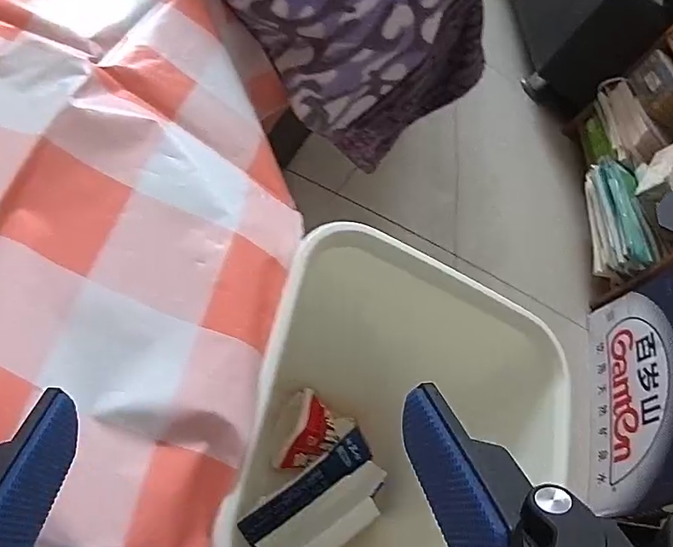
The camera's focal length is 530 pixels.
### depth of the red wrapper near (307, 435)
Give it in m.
0.462m

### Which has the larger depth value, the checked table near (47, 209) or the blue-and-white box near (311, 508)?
The blue-and-white box

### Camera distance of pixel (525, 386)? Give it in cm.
36.9cm

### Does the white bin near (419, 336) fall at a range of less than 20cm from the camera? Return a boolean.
False

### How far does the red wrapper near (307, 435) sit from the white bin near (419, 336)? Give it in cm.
15.4cm

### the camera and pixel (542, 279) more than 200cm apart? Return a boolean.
False

